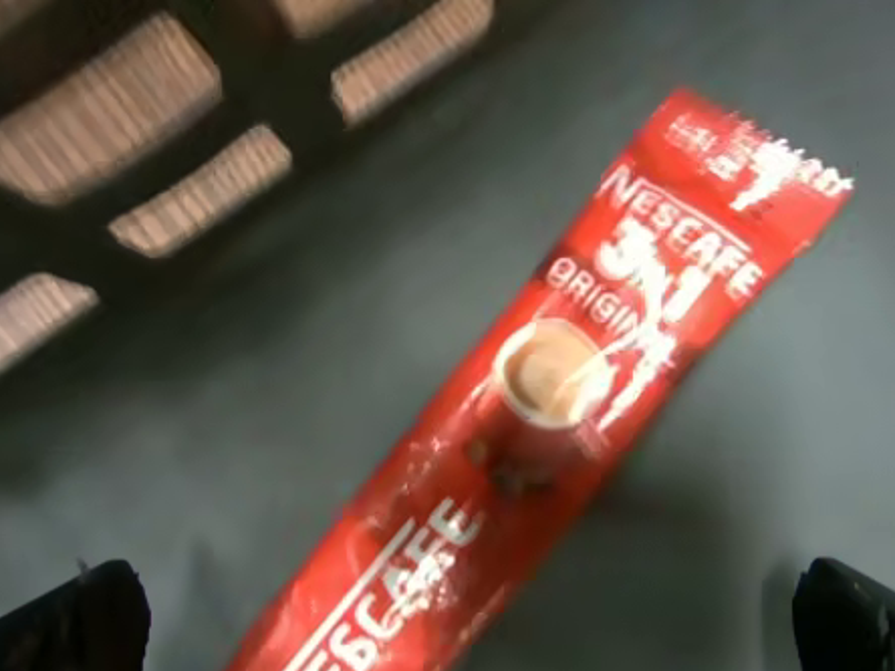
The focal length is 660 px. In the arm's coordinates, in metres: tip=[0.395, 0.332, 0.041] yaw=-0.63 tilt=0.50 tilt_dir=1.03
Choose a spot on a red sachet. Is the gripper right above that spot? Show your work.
Red sachet: pixel (716, 202)
Spot straight below the gripper: (468, 584)
Error right in the picture ≈ 0.039 m
Error up in the picture ≈ 0.060 m
Picture right, in the arm's axes = (cos(yaw), sin(yaw)) = (cos(-0.63), sin(-0.63)) = (0.808, -0.589)
Picture up, in the arm's axes = (-sin(yaw), cos(yaw)) = (0.589, 0.808)
Move = error right · picture right + error up · picture up = 0.039 · (0.808, -0.589) + 0.060 · (0.589, 0.808) = (0.067, 0.026) m
Goal = tip + move = (0.395, 0.332) + (0.067, 0.026) = (0.462, 0.358) m
Length of the move = √(0.067² + 0.026²) = 0.072 m
Lined up (within 0.02 m)? 0.072 ≥ 0.02, so no
